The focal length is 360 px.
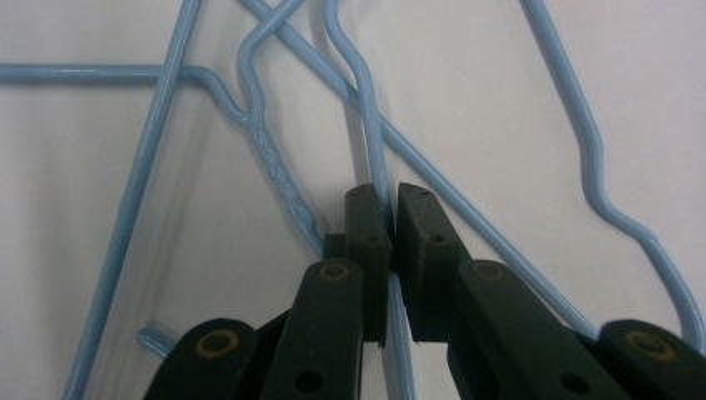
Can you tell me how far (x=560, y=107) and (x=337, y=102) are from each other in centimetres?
7.5

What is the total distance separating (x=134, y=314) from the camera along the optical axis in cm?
10.3

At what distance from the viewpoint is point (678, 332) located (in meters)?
0.124

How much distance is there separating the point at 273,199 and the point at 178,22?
5.9 cm

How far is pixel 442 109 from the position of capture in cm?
11.5

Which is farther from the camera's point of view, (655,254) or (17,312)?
(655,254)

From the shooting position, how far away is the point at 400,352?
11.1cm

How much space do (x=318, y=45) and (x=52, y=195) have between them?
0.288 ft

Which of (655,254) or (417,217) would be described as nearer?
(417,217)

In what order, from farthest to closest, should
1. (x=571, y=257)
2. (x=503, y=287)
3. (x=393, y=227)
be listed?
(x=571, y=257) → (x=393, y=227) → (x=503, y=287)

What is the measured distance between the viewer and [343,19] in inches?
4.42

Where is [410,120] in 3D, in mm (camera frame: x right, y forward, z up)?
(19, 114, 25)

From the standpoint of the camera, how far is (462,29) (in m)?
0.117

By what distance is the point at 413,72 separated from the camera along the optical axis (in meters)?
0.114

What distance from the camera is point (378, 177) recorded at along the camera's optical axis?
110mm

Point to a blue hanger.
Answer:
(375, 135)

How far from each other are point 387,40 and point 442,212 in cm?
6.4

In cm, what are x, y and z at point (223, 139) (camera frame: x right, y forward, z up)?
(-3.8, 10.7, 1.8)
